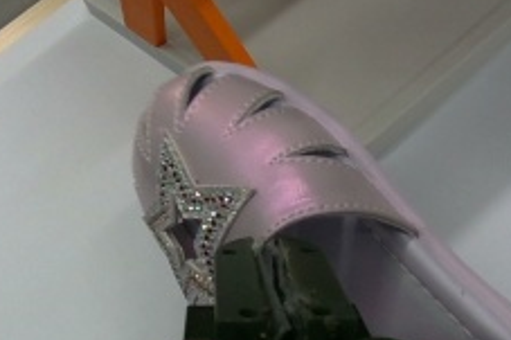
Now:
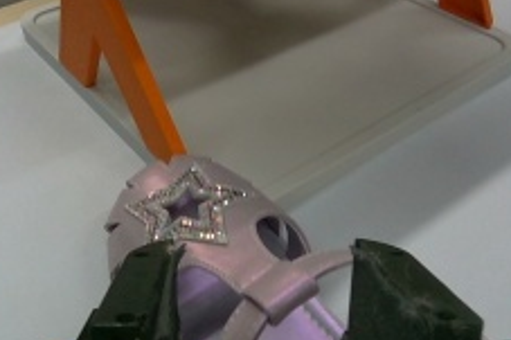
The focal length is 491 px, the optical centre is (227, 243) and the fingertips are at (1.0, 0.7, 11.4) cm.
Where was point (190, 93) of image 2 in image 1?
[268, 24]
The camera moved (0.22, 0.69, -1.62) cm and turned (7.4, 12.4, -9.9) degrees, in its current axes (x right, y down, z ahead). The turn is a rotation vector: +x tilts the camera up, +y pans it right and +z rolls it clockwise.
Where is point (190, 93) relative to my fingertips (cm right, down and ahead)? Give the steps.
In image 1: (268, 24)
Lens distortion: small
Corrected for the turn = (268, 24) rotated by (-7.4, -12.4, 9.9) degrees = (192, 97)
Shift in y = 97 − 93 = 4 px, too small to triangulate
Depth ≈ 28.9 cm
Right of the camera = (x − centre x) × depth / focal length = (190 − 227) × 28.9 / 491 = -2.2 cm
Down from the camera = (y − centre y) × depth / focal length = (93 − 243) × 28.9 / 491 = -8.8 cm
From the fingertips = (right, down, depth) − fingertips = (-2.2, -8.8, 28.9) − (1.0, 0.7, 11.4) = (-3.2, -9.5, 17.5) cm
Is that point where the fingertips would close? no
